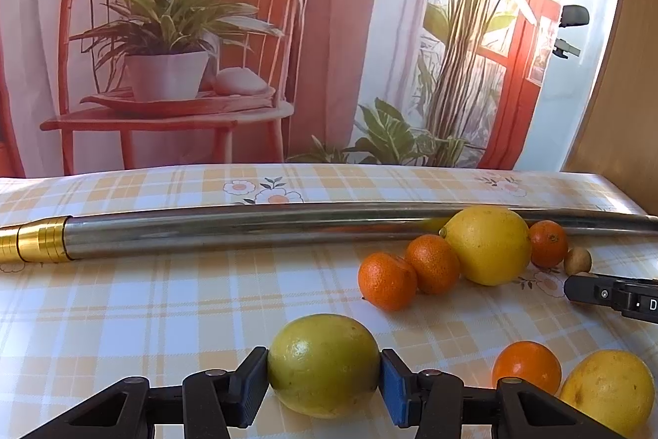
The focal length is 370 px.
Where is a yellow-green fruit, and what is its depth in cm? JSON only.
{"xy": [324, 358], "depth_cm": 12.6}
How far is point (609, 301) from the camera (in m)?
0.189
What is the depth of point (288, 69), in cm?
55.1
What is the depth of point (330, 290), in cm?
22.4
